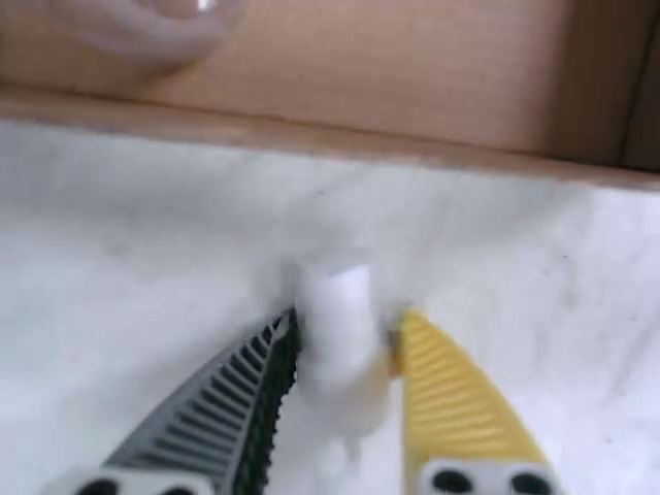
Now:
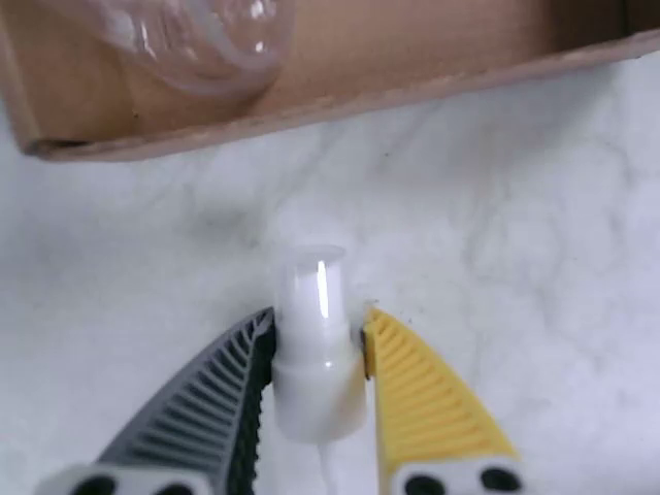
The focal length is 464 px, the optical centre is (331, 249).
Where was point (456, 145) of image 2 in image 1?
[403, 204]
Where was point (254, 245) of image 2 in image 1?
[124, 248]
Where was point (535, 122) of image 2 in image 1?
[495, 206]
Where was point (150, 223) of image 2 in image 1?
out of view
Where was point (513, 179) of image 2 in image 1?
[451, 261]
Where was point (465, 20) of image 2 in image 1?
[459, 65]
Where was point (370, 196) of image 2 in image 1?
[288, 231]
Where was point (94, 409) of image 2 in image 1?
out of view
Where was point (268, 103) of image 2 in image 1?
[193, 79]
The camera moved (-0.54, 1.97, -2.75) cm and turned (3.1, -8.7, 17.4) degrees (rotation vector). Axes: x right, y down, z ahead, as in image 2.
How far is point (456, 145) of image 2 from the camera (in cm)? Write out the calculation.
In image 1: (403, 204)
Lens distortion: small
Corrected for the turn = (403, 204) rotated by (-3.1, 8.7, -17.4) degrees = (462, 197)
Disparity in y = 197 - 145 = 52 px
Pixels from centre = 197 - 249 = -52 px
Depth = (focal length * move down - pixels from centre * move ahead) / disparity = (464 * 1.97 - (-52) * (-2.75)) / 52 = (914.08 - 143) / 52 = 771.08 / 52 = 14.8 cm
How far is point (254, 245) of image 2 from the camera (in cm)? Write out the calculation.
In image 1: (124, 248)
Lens distortion: small
Corrected for the turn = (124, 248) rotated by (-3.1, 8.7, -17.4) degrees = (214, 321)
Disparity in y = 321 - 245 = 76 px
Pixels from centre = 321 - 249 = 72 px
Depth = (focal length * move down - pixels from centre * move ahead) / disparity = (464 * 1.97 - 72 * (-2.75)) / 76 = (914.08 - (-198)) / 76 = 1112.08 / 76 = 14.6 cm
